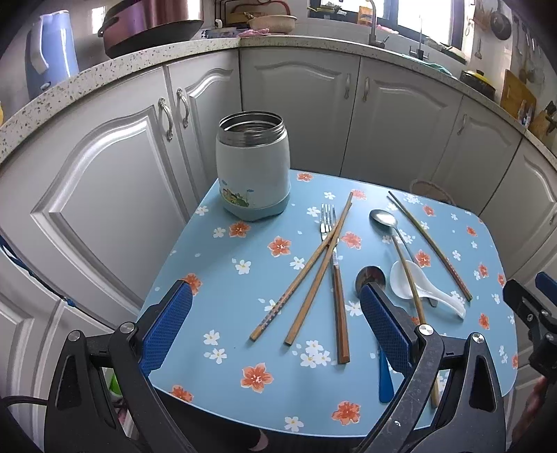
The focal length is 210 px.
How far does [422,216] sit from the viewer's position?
31.5 centimetres

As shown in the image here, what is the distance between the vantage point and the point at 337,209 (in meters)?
0.322

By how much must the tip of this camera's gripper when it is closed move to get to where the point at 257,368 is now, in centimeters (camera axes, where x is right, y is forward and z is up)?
(-1.7, 4.8, -10.3)

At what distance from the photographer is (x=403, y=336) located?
0.066m

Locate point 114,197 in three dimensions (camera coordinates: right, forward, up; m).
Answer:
(-0.297, 0.312, 0.057)

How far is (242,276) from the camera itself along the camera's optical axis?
0.811 ft

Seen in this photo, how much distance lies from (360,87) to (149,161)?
0.741m

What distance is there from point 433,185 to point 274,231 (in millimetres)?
927

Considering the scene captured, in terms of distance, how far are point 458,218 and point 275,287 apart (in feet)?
1.275

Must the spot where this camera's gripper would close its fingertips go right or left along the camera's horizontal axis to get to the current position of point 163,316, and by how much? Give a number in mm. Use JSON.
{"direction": "left", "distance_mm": 48}

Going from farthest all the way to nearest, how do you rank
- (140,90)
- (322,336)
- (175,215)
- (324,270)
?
(175,215)
(140,90)
(324,270)
(322,336)

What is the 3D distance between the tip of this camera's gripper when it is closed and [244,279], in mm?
122

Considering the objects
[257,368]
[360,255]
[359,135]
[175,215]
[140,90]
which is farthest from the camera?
[359,135]

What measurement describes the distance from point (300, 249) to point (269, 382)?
0.541 feet

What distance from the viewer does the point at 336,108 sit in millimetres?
725

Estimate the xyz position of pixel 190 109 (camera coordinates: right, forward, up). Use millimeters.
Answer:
(-226, 480, 318)

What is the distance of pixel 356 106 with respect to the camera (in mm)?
696

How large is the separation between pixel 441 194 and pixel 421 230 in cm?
75.8

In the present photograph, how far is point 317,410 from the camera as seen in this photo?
0.147 meters

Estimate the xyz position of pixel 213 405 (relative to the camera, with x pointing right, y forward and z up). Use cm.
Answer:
(-6.0, 14.9, -17.1)

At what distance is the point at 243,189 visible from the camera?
0.262 meters

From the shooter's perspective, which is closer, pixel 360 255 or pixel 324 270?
pixel 324 270

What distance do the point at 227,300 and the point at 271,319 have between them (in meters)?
0.054

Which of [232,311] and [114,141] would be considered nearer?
[232,311]

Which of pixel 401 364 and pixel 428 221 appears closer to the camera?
pixel 401 364

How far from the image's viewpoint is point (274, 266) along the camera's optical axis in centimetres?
25.7

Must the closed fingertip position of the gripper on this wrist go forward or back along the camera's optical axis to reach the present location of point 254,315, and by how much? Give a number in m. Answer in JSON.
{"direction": "forward", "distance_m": 0.086}
